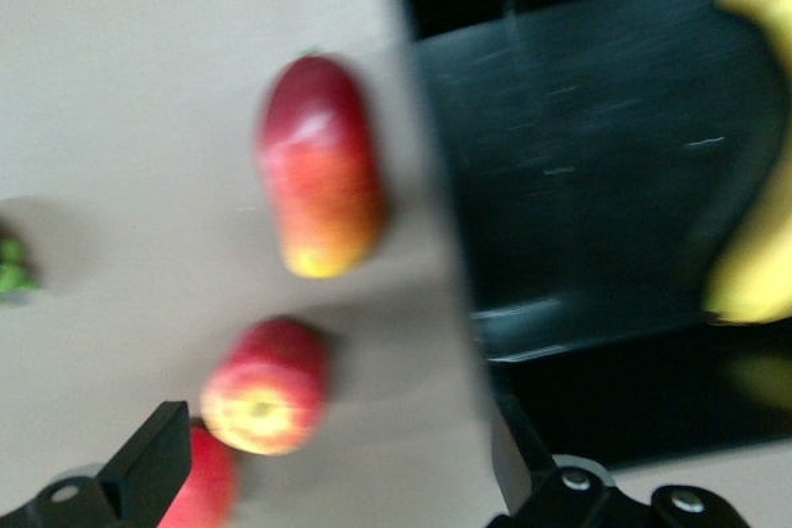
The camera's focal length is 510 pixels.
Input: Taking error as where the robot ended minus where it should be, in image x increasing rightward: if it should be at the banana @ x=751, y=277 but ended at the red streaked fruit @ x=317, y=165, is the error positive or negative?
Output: negative
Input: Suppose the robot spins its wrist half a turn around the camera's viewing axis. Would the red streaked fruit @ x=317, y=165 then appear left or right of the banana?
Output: right
